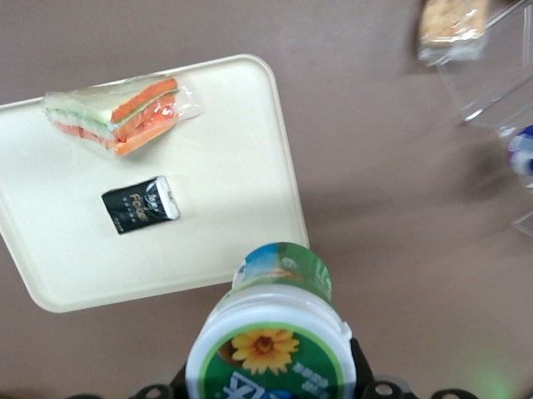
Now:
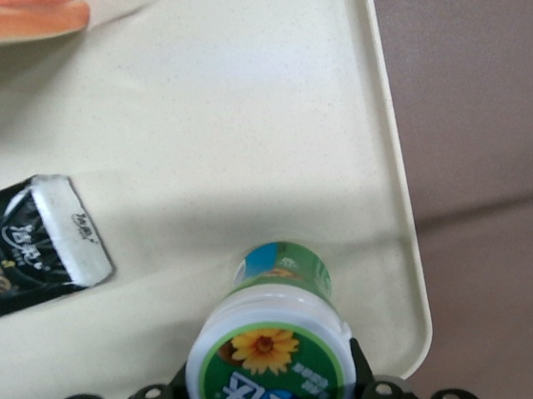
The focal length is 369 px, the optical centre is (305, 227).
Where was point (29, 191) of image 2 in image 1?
[155, 182]
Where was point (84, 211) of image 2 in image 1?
[170, 191]
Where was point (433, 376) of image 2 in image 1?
hidden
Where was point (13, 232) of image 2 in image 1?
[149, 197]
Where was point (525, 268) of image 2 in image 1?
[350, 222]
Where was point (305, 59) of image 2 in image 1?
[258, 136]
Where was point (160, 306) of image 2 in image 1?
[197, 230]
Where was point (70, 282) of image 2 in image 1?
[166, 217]
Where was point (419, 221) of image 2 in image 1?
[304, 200]
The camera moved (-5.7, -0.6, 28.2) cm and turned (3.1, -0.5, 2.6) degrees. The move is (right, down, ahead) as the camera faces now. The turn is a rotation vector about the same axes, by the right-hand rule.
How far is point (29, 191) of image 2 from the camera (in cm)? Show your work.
In image 1: (155, 182)
Lens distortion: small
Without the rotation = (155, 182) rotated by (-3.1, 0.5, -2.6) degrees = (158, 209)
Disparity in x = 158 - 29 = 129 px
Pixels from centre = 158 - 305 = -147 px
Depth = (focal length * move right - pixels from centre * move ahead) / disparity = (369 * (-5.7) - (-147) * 28.2) / 129 = (-2103.3 - (-4145.4)) / 129 = 2042.1 / 129 = 15.8 cm
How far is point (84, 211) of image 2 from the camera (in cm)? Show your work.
In image 1: (170, 191)
Lens distortion: small
Without the rotation = (170, 191) rotated by (-3.1, 0.5, -2.6) degrees = (173, 217)
Disparity in x = 173 - 84 = 89 px
Pixels from centre = 173 - 305 = -132 px
Depth = (focal length * move right - pixels from centre * move ahead) / disparity = (369 * (-5.7) - (-132) * 28.2) / 89 = (-2103.3 - (-3722.4)) / 89 = 1619.1 / 89 = 18.2 cm
